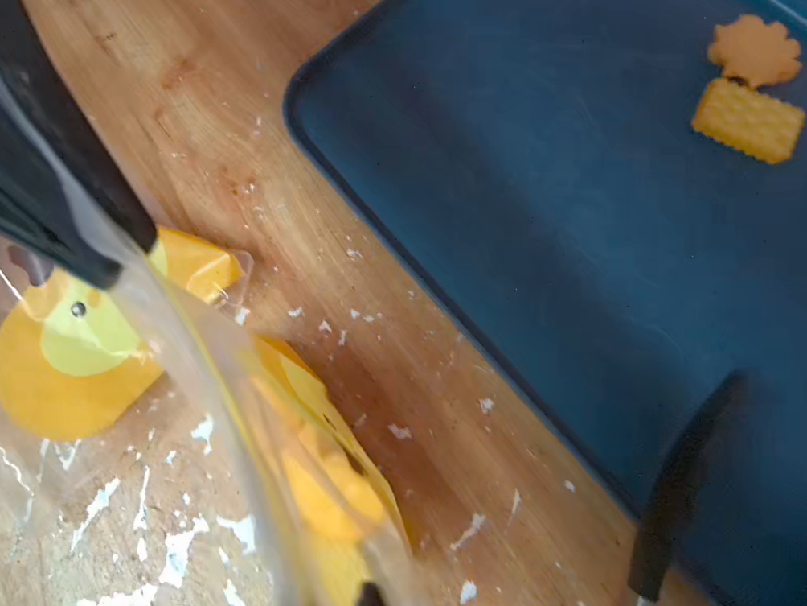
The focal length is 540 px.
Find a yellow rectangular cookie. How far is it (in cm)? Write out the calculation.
Position in the image: (738, 117)
Edges: (737, 149), (760, 92)
Size in pixels = sqrt((760 - 737)^2 + (149 - 92)^2) = 61 px
Physical size: about 3.3 cm
Distance = focal length * physical size / size in pixels = 540 * 3.3 / 61 = 29.2 cm
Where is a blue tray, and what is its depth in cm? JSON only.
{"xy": [636, 261], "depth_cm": 28.1}
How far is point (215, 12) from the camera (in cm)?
36.3
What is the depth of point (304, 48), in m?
0.347
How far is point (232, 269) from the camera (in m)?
0.280
